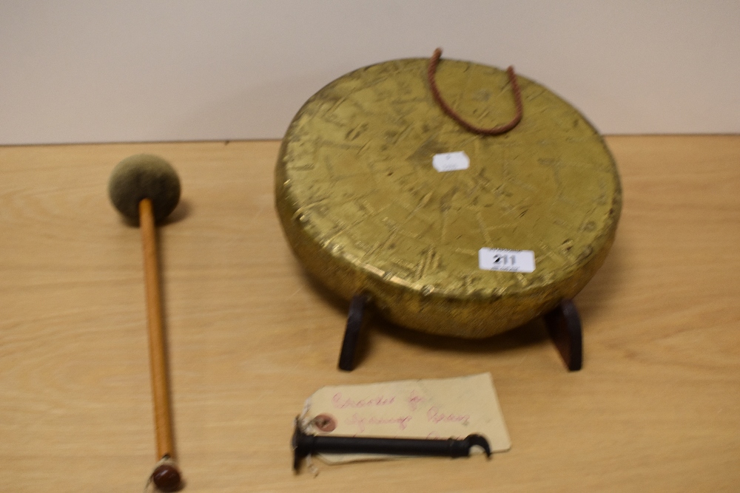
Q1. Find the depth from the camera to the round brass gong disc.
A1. Approx. 65.5 cm.

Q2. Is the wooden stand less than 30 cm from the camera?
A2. No.

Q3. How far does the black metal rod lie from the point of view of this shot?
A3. Approx. 61.7 cm.

